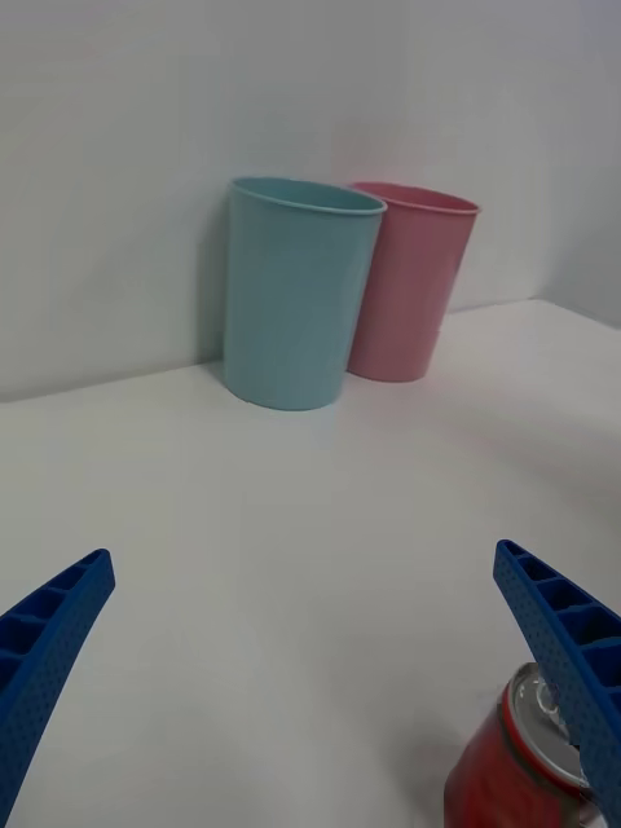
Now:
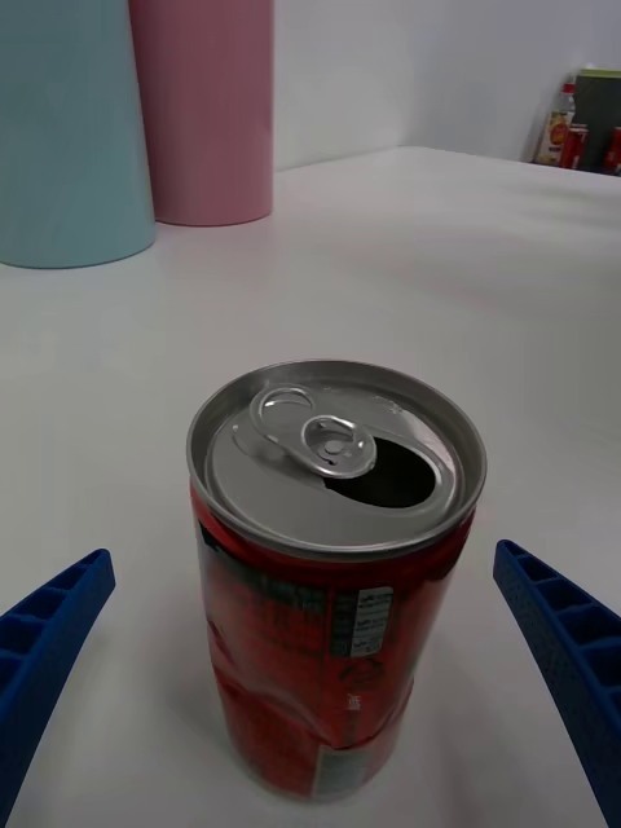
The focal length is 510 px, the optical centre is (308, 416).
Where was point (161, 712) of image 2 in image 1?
[408, 802]
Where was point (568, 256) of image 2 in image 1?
out of view
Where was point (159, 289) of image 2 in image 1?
[352, 447]
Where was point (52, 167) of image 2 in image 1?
[298, 349]
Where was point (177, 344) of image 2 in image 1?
[375, 510]
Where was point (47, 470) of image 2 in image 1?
[310, 608]
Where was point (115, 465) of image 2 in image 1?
[352, 614]
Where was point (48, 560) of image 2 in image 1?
[326, 681]
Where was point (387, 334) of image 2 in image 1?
[526, 533]
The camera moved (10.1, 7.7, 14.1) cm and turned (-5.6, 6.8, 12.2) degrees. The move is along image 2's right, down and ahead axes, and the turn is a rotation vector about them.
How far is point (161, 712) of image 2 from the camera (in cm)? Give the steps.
Same point in image 1: (408, 802)
Lens distortion: small
With the camera's turn undone = (408, 802) rotated by (5.6, -6.8, -12.2) degrees = (410, 701)
Shift in x = 410 - 161 = 249 px
Pixels from centre = 410 - 308 = 102 px
Depth = (focal length * move right - pixels from centre * move ahead) / shift = (510 * 10.1 - 102 * 14.1) / 249 = (5151 - 1438.2) / 249 = 3712.8 / 249 = 14.9 cm
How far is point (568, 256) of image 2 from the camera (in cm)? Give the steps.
Same point in image 1: out of view, so can't triangulate
Estimated depth: about 49.1 cm
